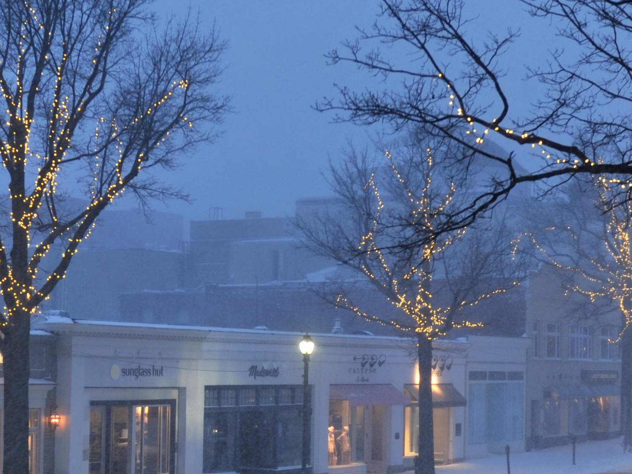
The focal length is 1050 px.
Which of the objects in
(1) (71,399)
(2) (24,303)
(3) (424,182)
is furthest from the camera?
(3) (424,182)

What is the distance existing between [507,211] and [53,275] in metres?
43.7

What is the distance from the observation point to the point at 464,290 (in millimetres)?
32366

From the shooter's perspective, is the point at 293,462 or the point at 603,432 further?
the point at 603,432

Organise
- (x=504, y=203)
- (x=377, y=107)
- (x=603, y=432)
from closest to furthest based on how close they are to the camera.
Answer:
1. (x=377, y=107)
2. (x=603, y=432)
3. (x=504, y=203)

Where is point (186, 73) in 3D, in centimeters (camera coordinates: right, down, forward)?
(-264, -334, 2205)

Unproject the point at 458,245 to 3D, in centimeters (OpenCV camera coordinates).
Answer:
(607, 36, 4457)

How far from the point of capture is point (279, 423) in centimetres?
3320

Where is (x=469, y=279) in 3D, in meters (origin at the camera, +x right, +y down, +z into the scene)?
(4.93, 1.37, 33.58)

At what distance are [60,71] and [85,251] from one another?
196 ft

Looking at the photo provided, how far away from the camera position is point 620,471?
36.2m

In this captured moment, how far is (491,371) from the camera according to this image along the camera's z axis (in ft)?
145

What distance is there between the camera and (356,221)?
115 feet

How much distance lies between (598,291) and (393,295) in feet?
55.8

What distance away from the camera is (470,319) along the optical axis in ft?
138

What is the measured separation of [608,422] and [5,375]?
1599 inches

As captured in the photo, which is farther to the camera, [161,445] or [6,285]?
[161,445]

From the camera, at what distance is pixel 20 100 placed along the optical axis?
2025cm

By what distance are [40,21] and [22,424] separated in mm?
7648

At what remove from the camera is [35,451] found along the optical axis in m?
26.3

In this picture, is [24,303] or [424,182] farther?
[424,182]

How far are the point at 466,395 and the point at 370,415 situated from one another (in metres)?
6.02

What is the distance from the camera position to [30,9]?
20.5 m
